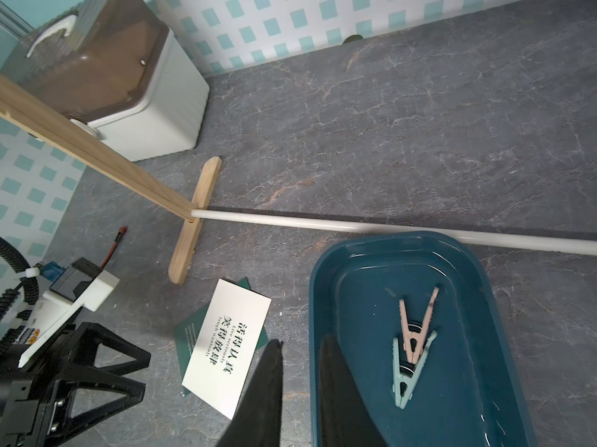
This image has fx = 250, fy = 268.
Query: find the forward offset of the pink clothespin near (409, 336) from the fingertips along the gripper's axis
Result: 12.6 cm
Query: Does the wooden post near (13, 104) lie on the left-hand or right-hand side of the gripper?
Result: left
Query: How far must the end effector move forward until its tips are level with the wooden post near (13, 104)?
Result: 17.5 cm
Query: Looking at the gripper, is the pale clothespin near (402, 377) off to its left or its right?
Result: right
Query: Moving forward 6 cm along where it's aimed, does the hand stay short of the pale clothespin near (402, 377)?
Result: yes
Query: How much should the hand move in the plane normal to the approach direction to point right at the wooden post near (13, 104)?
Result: left 25.8 cm; up 7.2 cm
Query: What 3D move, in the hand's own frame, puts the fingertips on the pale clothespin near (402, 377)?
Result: right 10.2 cm; down 16.8 cm; forward 10.2 cm
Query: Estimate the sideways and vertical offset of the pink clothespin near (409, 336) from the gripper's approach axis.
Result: right 11.4 cm; down 14.0 cm
